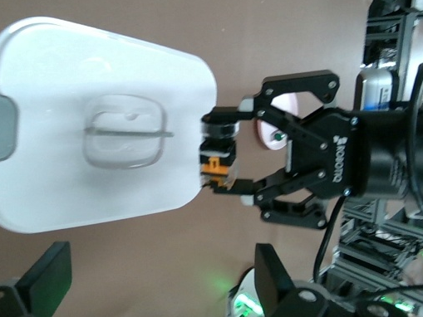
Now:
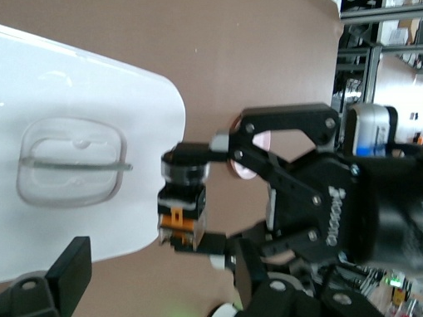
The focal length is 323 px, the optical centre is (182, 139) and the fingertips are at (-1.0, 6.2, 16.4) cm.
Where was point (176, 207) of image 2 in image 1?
[213, 157]
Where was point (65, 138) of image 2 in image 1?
[118, 111]
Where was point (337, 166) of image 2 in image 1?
[339, 118]
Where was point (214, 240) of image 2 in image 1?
[244, 183]
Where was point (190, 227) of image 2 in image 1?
[225, 172]
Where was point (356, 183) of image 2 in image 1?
[354, 131]
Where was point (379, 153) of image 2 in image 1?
[382, 110]
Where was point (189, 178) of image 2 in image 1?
[223, 134]
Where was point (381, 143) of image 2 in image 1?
[384, 102]
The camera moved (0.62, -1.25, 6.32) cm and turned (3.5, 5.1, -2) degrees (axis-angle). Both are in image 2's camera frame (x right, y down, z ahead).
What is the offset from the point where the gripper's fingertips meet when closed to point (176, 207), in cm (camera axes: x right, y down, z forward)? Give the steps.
In image 1: (213, 157)
Lens distortion: small
Corrected for the turn = (213, 157) rotated by (-3.5, -5.1, 2) degrees = (183, 177)
Parallax in y = 177 - 207 = -30 px
Pixels from centre = 177 - 139 = 38 px
Depth = (focal length × move down - pixels from centre × move ahead) / parallax = (323 × (-1.25) - 38 × 6.32) / (-30) = (-403.75 - 240.16) / (-30) = -643.91 / (-30) = 21.5 cm
Right of the camera = (x - centre x) × depth / focal length = (176 - 182) × 21.5 / 323 = -0.4 cm
Down from the camera = (y - centre y) × depth / focal length = (207 - 139) × 21.5 / 323 = 4.5 cm
Offset = (right, down, depth) - fingertips = (-0.4, 4.5, 21.5) - (-1.0, 6.2, 16.4) = (0.6, -1.7, 5.1) cm
If I closed now, would that point be between the fingertips? no
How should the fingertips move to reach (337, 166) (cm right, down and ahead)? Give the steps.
In image 1: (339, 118)
Lens distortion: small
Corrected for the turn = (339, 118) rotated by (-3.5, -5.1, 2) degrees = (305, 143)
Parallax in x = 305 - 337 = -32 px
Pixels from centre = 305 - 182 = 123 px
Depth = (focal length × move right - pixels from centre × move ahead) / parallax = (323 × 0.62 - 123 × 6.32) / (-32) = (200.26 - 777.36) / (-32) = -577.1 / (-32) = 18.0 cm
Right of the camera = (x - centre x) × depth / focal length = (337 - 182) × 18.0 / 323 = 8.6 cm
Down from the camera = (y - centre y) × depth / focal length = (166 - 139) × 18.0 / 323 = 1.5 cm
Offset = (right, down, depth) - fingertips = (8.6, 1.5, 18.0) - (-1.0, 6.2, 16.4) = (9.6, -4.7, 1.6) cm
If I closed now, would that point be between the fingertips? no
